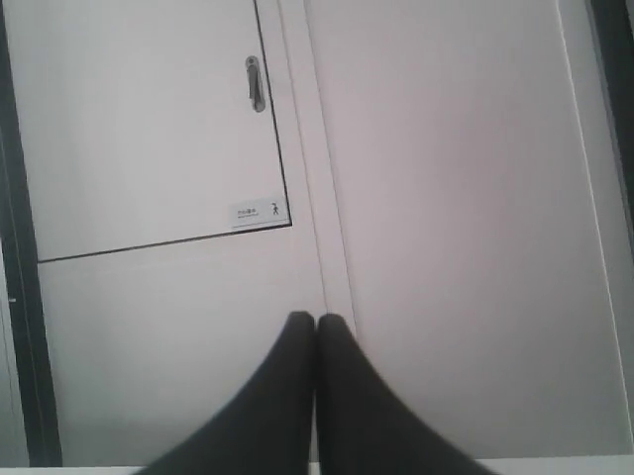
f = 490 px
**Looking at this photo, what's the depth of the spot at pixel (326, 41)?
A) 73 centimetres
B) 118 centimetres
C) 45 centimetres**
B

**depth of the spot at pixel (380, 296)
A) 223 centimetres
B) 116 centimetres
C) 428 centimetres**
B

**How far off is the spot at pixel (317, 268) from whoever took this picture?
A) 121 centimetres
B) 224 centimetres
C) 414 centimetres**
A

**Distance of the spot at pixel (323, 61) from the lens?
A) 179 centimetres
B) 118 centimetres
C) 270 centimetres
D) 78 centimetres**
B

